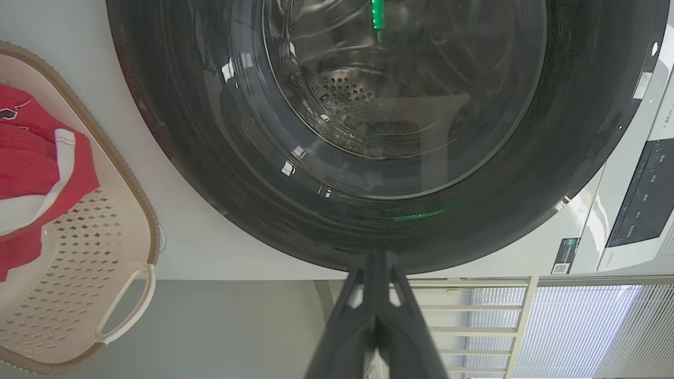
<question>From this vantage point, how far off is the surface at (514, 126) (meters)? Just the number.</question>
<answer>0.366</answer>
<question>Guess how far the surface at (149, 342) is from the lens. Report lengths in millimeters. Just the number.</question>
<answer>668</answer>
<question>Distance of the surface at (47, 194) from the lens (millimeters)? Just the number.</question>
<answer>315</answer>
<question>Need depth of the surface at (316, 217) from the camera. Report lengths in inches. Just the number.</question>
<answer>16.9</answer>
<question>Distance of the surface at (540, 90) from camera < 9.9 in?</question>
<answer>No.</answer>
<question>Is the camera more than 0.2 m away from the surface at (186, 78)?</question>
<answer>Yes.</answer>
